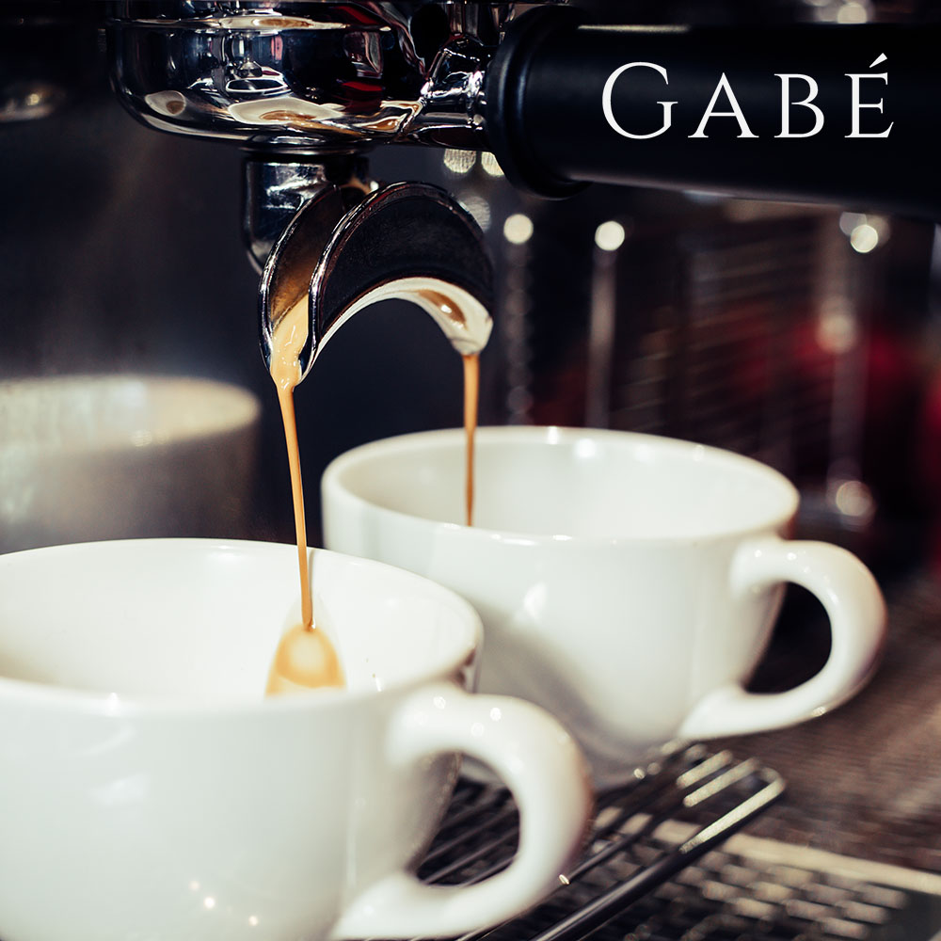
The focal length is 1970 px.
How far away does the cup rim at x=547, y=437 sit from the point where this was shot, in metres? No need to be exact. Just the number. 0.43
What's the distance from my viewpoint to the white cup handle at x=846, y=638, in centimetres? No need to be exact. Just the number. 35
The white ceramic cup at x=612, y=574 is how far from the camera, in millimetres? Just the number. 348
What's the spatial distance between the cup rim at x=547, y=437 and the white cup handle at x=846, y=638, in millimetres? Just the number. 97
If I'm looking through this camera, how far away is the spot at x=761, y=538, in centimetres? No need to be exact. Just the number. 36
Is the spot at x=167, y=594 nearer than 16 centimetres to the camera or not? no
